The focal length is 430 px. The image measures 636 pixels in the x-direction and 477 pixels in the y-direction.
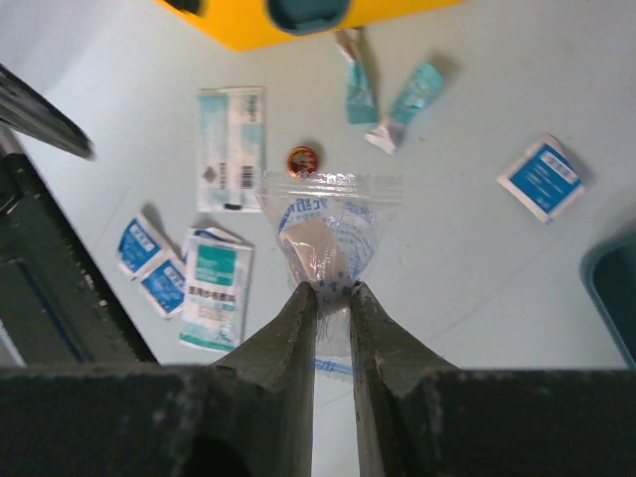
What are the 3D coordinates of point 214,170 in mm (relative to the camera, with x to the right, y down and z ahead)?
(-89, -58, 370)

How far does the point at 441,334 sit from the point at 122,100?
34.3 cm

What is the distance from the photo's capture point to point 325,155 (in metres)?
0.345

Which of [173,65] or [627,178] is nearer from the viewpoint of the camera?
[627,178]

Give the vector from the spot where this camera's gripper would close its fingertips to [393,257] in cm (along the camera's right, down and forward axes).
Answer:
(5.4, -0.2, 18.8)

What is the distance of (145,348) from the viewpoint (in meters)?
0.410

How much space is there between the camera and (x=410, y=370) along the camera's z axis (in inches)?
2.89

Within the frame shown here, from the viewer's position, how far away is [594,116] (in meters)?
0.291

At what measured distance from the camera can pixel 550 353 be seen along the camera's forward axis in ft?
1.025

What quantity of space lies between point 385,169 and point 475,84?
0.090 meters

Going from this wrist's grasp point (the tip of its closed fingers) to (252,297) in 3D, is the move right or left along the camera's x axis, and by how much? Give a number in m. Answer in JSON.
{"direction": "left", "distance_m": 0.062}

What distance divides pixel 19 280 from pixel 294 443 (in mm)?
479

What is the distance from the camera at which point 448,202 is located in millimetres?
323

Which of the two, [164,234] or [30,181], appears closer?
[164,234]

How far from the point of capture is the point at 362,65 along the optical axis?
328 millimetres

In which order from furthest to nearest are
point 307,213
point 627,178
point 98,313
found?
point 98,313
point 627,178
point 307,213

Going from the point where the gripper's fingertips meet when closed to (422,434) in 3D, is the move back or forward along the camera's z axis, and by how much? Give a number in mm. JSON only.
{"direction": "back", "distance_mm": 111}

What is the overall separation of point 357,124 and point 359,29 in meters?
0.073

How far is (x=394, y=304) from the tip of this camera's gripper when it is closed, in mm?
203

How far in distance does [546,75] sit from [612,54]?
4.4 centimetres

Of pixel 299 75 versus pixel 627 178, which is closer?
pixel 627 178

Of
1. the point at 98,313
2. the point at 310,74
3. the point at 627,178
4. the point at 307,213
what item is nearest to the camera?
the point at 307,213

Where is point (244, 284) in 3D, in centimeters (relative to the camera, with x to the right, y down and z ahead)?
(-6.3, 4.0, 37.2)

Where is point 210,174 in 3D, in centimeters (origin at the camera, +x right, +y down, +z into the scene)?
(-9.2, -5.5, 37.1)

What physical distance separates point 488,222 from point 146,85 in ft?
1.025

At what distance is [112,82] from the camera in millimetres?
392

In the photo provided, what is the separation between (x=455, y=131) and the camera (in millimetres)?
317
